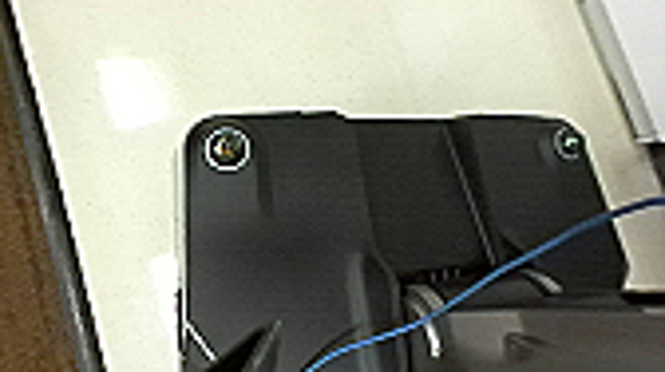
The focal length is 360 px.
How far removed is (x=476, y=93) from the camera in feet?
3.14

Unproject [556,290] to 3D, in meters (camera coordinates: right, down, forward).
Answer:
(0.251, 0.118, 0.402)

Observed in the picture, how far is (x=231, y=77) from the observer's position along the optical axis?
77.3 centimetres

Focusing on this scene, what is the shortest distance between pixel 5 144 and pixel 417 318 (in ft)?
2.38

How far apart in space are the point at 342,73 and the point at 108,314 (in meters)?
0.68

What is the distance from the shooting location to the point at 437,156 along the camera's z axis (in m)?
0.57

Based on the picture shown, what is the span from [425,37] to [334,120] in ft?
1.99

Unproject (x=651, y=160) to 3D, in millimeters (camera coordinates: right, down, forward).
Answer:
(976, -79, 1098)

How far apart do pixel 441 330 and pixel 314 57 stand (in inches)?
26.77

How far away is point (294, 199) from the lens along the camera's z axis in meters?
0.44

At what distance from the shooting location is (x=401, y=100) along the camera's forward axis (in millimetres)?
886

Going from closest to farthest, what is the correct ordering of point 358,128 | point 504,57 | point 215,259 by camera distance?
point 215,259 < point 358,128 < point 504,57

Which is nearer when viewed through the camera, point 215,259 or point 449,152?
point 215,259

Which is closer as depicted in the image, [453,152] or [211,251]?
[211,251]

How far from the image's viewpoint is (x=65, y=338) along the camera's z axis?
0.60 meters

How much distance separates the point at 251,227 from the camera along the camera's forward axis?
42.1 cm

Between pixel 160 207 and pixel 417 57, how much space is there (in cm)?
70.5

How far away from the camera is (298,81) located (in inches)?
32.26

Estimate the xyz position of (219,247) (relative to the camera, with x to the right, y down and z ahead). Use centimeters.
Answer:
(-12.8, 7.0, 40.9)

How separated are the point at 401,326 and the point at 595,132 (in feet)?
3.35

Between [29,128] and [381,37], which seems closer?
[29,128]

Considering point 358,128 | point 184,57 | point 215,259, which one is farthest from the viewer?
point 184,57

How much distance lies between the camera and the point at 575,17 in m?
1.13
